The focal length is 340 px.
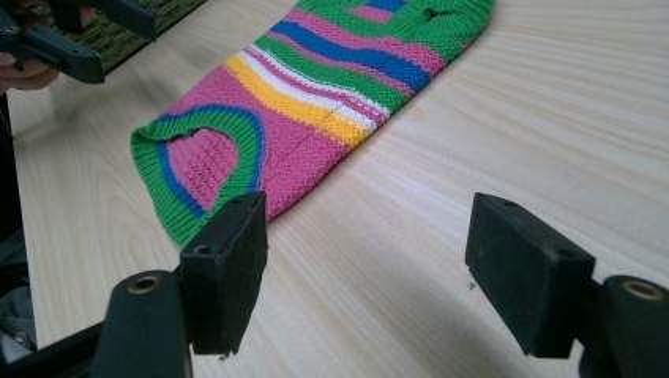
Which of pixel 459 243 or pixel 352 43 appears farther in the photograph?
pixel 352 43

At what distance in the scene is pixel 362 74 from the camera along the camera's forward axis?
0.688ft

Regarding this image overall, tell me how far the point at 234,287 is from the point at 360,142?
5.25 inches

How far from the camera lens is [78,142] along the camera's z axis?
0.312m

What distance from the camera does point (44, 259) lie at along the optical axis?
0.232 meters

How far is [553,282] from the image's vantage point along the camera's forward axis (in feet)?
0.211

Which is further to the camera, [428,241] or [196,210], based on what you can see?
[196,210]

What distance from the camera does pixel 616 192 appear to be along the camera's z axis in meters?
0.131

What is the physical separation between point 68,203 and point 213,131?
0.133m

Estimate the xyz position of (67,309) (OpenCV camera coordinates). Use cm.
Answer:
(-15.6, 7.1, 19.9)

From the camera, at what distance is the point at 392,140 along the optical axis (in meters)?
0.184

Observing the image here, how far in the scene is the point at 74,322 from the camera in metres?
0.191

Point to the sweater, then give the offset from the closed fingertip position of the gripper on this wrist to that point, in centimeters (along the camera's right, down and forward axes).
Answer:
[316,87], offset (-2.0, -7.2, 10.9)

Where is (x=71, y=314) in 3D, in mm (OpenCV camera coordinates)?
(-151, 72, 196)

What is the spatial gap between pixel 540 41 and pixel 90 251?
0.299m

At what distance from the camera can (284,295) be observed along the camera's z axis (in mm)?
156

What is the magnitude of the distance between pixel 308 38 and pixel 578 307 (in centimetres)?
24.3

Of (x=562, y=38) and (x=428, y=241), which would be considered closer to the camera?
(x=428, y=241)
